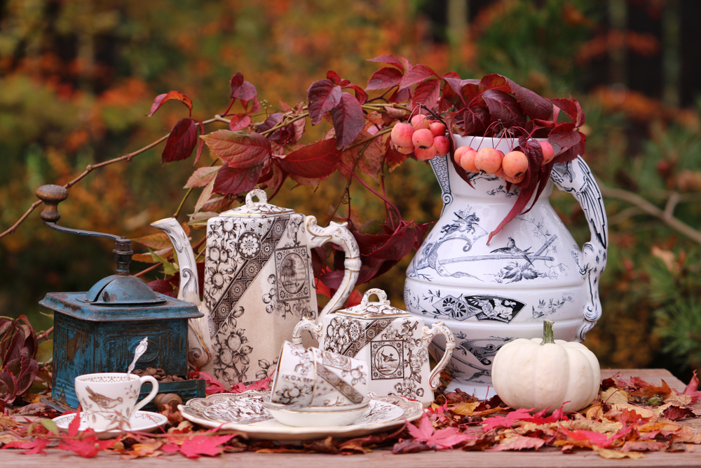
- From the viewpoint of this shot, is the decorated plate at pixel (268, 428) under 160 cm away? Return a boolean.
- true
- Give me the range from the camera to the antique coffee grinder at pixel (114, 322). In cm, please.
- 104.3 cm
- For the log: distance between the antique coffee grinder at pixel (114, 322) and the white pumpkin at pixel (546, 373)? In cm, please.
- 44.0 cm
